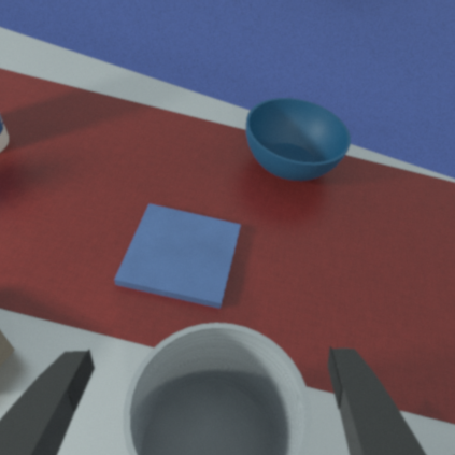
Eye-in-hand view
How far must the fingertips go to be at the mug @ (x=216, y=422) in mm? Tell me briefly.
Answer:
The mug @ (x=216, y=422) is 159 mm away.
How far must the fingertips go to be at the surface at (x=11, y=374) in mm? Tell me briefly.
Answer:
The surface at (x=11, y=374) is 209 mm away.
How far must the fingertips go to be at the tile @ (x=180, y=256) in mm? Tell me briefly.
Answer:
The tile @ (x=180, y=256) is 216 mm away.
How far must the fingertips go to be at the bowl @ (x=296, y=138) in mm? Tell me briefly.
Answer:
The bowl @ (x=296, y=138) is 373 mm away.
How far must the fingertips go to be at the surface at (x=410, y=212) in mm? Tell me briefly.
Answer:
The surface at (x=410, y=212) is 356 mm away.
